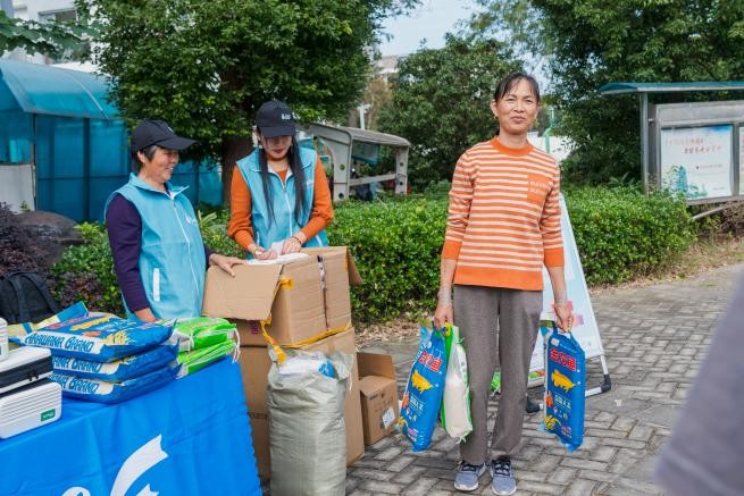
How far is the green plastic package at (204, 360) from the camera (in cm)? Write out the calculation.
Edge pixels: (180, 366), (238, 344)
Real size ≈ 24.8 cm
Size in the image = √((238 − 180)² + (366 − 344)²) = 62 px
Focal length ≈ 770 px
Distance from the camera = focal length × real size ÷ size in the image = 770 × 24.8 ÷ 62 = 308.0 cm
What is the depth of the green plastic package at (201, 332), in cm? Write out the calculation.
Edge pixels: (177, 339), (235, 325)
Real size ≈ 24.1 cm
Size in the image = √((235 − 177)² + (339 − 325)²) = 60 px
Distance from the camera = focal length × real size ÷ size in the image = 770 × 24.1 ÷ 60 = 309.3 cm
